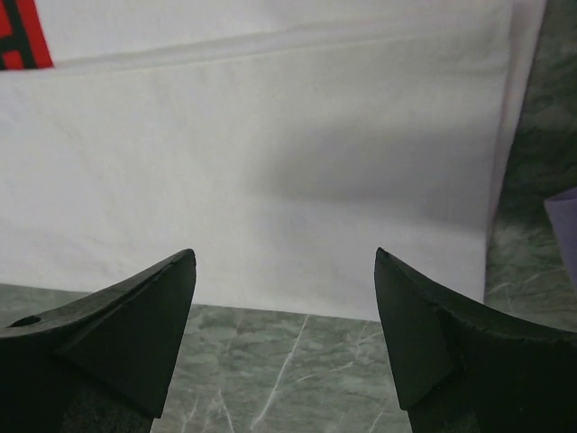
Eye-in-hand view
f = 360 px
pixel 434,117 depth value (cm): 15.5
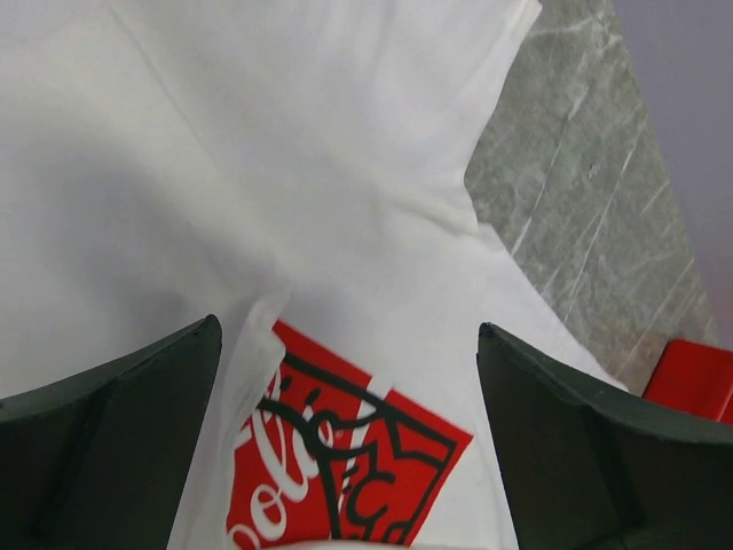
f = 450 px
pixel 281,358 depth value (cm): 22.8
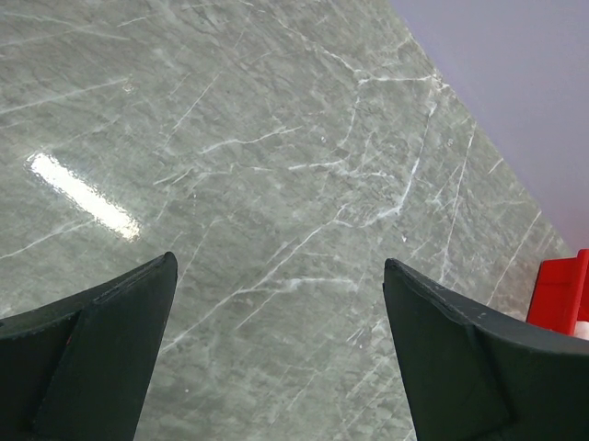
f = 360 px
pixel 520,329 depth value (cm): 7.7
